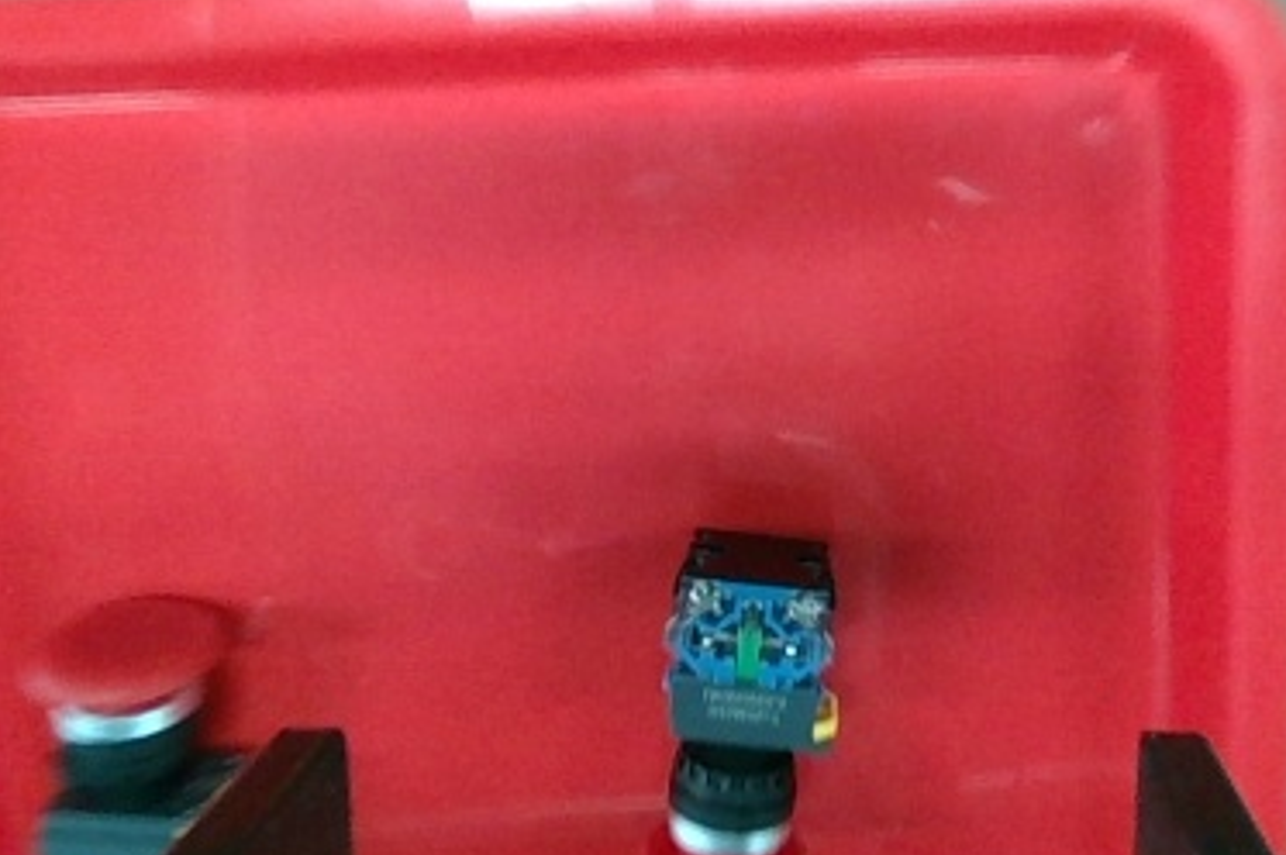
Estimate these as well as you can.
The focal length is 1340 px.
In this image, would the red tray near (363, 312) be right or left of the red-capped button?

right

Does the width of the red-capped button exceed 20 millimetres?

yep

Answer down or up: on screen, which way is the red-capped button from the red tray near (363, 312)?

down

